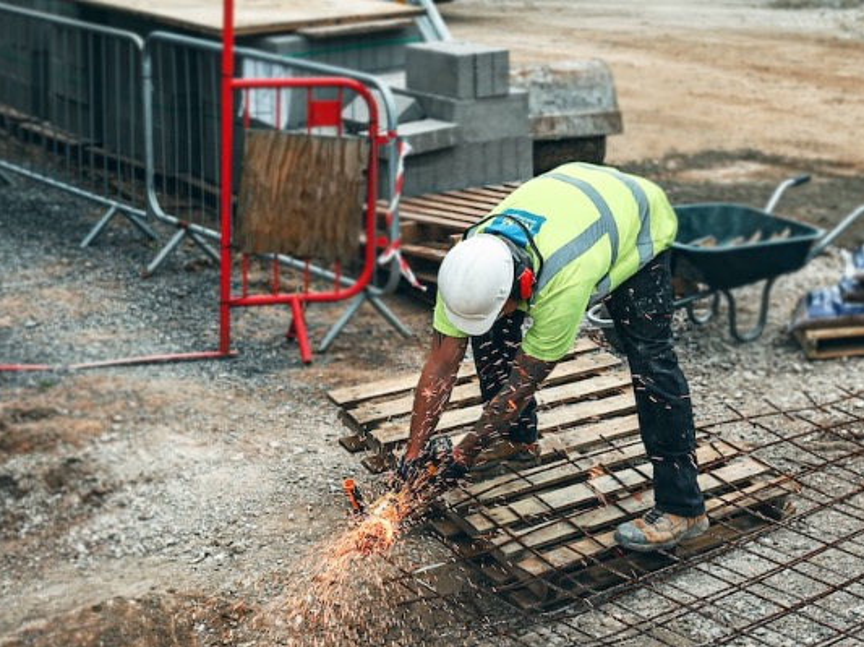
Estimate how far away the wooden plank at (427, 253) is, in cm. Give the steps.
Endpoints: (401, 248), (447, 252)
Real size ~ 25.4 cm
Apparent size = sqrt((447 - 401)**2 + (252 - 248)**2) = 46 px
Focal length ~ 1490 px
Depth = focal length * real size / apparent size = 1490 * 25.4 / 46 = 822.7 cm
